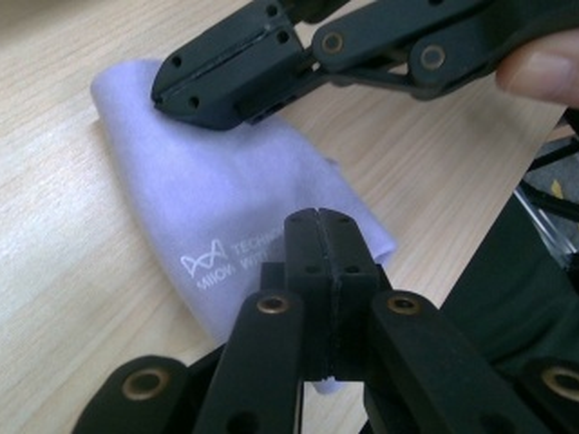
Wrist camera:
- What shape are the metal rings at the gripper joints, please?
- Round
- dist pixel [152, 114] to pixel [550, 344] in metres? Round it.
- I get 0.28 meters.
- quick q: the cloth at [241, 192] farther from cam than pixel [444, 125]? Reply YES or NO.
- NO
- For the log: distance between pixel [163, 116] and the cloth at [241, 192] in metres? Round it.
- Approximately 0.03 meters.
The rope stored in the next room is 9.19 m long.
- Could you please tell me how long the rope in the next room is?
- 9.19 m
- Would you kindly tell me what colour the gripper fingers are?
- Black
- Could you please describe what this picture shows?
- Two black mechanical grippers are positioned over a folded lilac cloth with white printing, which lies on a light wood-grain surface.
